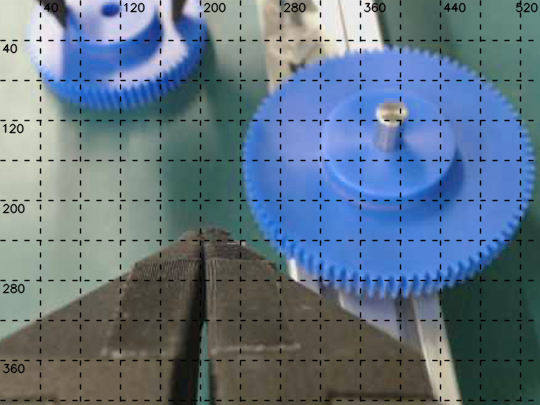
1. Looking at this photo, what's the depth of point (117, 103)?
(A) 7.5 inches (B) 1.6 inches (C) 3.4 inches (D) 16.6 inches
(D) 16.6 inches
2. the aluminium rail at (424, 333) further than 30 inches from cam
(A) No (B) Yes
(A) No
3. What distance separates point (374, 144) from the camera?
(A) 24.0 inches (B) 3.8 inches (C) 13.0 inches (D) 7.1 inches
(C) 13.0 inches
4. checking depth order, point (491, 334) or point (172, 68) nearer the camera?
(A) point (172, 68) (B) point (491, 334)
(B) point (491, 334)
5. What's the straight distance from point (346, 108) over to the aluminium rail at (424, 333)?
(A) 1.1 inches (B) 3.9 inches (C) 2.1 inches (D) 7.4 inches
(B) 3.9 inches
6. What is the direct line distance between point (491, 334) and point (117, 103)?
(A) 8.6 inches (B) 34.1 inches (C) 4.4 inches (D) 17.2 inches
(A) 8.6 inches
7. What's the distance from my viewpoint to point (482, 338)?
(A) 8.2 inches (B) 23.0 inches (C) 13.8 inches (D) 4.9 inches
(C) 13.8 inches
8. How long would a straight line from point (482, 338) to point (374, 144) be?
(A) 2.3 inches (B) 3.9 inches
(B) 3.9 inches
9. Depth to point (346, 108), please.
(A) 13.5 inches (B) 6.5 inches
(A) 13.5 inches
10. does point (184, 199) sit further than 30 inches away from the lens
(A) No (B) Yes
(A) No
